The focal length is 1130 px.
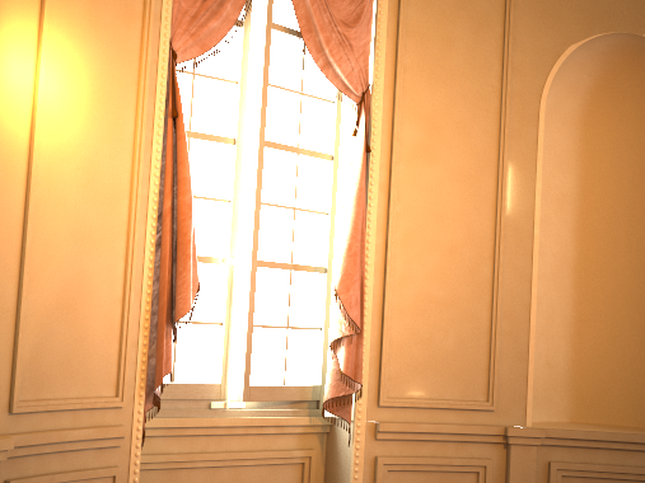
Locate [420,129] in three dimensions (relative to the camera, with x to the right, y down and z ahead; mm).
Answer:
(533, -618, 6213)

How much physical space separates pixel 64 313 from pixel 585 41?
11.3 ft

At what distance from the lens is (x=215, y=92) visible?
18.9 ft

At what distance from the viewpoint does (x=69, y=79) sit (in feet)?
15.5

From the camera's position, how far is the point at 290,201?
5974 mm

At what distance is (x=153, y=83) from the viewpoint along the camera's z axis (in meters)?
5.17

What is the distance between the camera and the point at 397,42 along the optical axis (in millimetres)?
6158

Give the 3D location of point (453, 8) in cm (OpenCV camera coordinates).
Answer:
(73, -130, 632)

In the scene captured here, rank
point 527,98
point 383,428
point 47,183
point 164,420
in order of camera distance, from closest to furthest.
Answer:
point 47,183, point 164,420, point 383,428, point 527,98

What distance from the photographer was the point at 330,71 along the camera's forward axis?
5979 mm

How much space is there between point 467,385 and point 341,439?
0.75m

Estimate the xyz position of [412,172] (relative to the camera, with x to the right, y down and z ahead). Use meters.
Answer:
(0.49, -0.38, 6.18)

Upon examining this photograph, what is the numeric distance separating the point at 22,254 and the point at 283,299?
1.78 meters

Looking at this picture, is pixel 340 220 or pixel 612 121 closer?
pixel 340 220

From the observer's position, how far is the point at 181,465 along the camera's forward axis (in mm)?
5571

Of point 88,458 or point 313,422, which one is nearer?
point 88,458

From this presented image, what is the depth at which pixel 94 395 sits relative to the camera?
4901 mm

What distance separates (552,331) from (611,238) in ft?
2.21

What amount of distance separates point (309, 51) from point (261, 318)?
4.66 ft

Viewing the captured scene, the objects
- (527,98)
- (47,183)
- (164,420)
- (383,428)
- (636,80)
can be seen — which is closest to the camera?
(47,183)

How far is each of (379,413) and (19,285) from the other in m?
2.31

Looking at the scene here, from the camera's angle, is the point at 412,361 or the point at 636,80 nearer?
the point at 412,361

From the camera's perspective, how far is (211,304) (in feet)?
18.8
